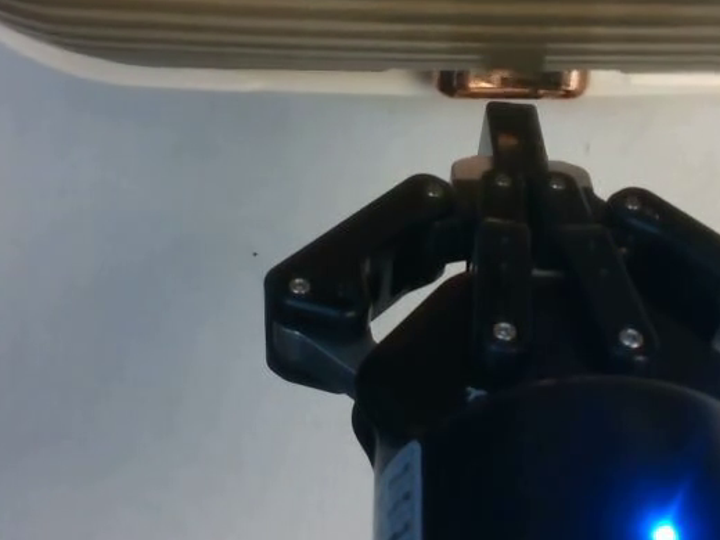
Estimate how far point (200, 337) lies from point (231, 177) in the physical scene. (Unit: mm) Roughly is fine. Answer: about 94 mm
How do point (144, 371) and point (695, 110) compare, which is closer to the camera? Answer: point (695, 110)
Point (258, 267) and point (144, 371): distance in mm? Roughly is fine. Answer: about 91 mm
